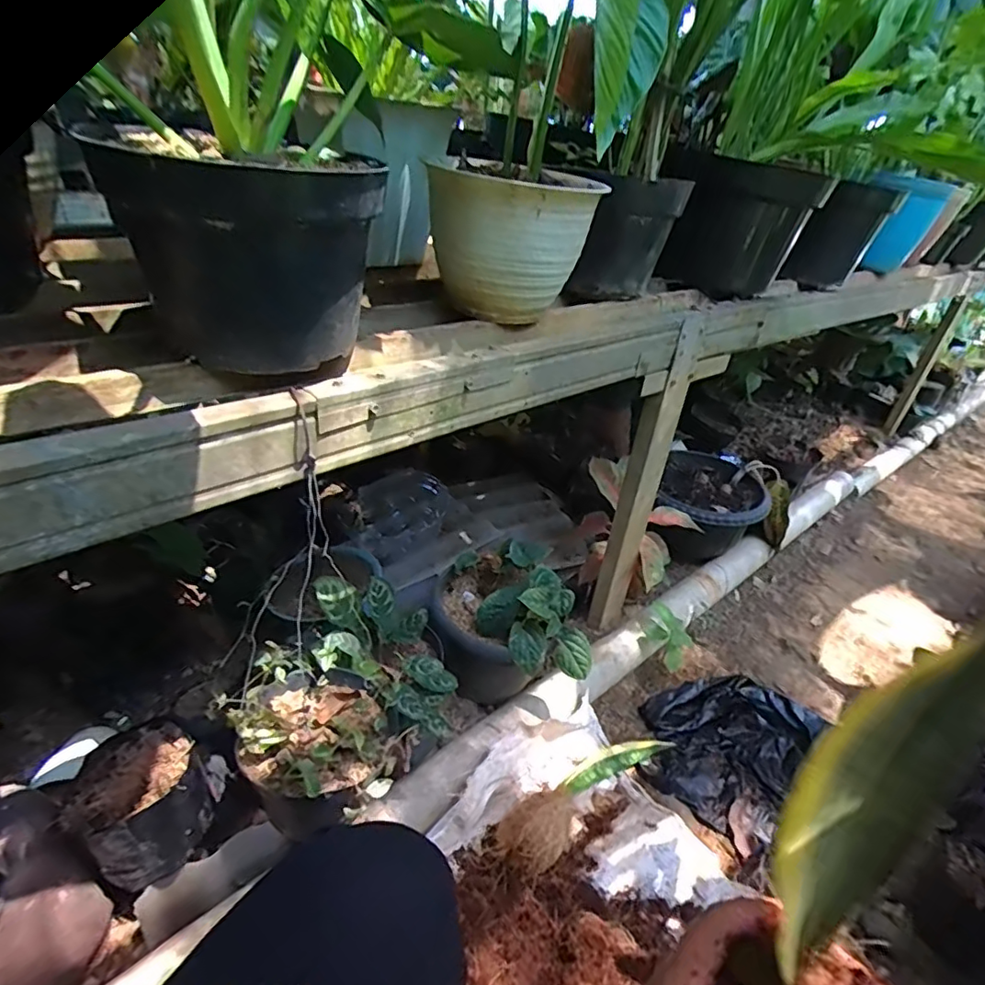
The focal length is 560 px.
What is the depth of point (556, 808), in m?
0.90
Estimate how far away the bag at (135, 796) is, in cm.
65.8
